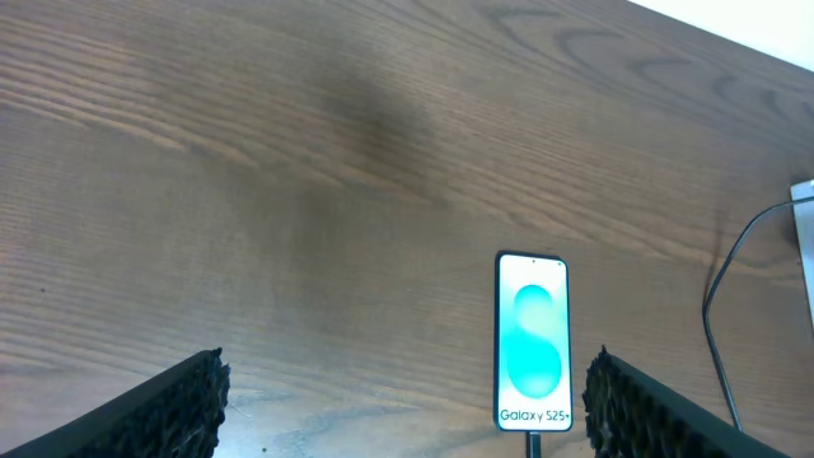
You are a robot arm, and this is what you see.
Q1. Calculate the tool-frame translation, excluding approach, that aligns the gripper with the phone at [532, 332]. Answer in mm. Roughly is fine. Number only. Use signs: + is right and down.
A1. (113, 183)

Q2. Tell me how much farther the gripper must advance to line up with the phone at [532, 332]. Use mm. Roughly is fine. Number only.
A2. 232

